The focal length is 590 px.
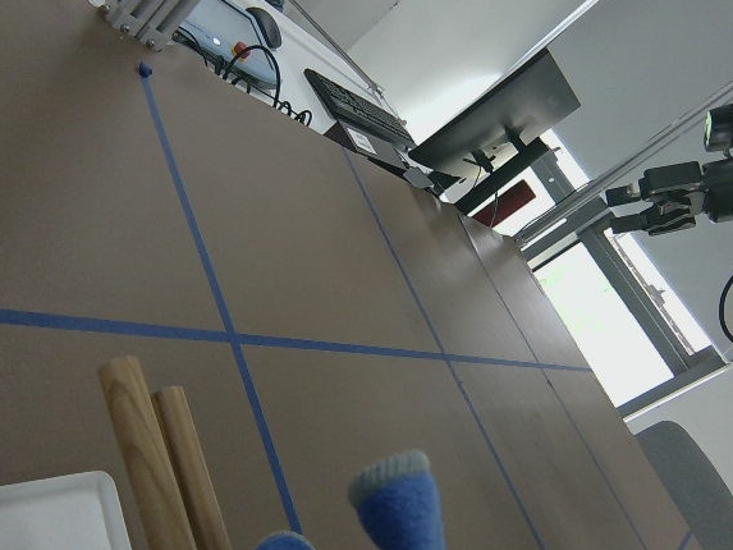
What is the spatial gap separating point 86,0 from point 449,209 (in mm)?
845

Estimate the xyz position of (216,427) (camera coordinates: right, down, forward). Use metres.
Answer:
(-0.107, 0.110, 0.428)

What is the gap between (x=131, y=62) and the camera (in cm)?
62.7

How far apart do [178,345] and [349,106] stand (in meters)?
1.110

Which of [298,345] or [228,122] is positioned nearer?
[298,345]

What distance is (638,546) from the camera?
3.219ft

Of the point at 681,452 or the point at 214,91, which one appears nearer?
the point at 214,91

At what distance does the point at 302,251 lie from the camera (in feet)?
2.231

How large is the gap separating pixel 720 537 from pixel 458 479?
1.555m

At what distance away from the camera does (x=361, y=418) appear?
577 millimetres

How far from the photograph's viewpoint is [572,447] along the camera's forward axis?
3.324 feet

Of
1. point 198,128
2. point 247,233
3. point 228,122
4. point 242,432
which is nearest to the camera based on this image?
point 242,432

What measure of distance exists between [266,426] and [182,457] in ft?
0.710

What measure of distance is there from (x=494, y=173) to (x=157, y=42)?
0.878 meters

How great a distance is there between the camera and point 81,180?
46.9 cm

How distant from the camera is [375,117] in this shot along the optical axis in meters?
1.571

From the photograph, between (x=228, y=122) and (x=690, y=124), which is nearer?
(x=228, y=122)

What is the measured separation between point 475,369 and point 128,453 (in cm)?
71.6

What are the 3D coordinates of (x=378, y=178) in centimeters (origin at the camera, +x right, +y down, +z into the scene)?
(2.0, -17.0, 104.5)

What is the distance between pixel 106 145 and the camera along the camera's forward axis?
51.8cm

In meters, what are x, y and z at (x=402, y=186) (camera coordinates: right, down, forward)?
(0.068, -0.169, 1.129)

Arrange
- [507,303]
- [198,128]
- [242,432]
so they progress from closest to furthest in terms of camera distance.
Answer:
[242,432], [198,128], [507,303]

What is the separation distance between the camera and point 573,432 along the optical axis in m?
1.067
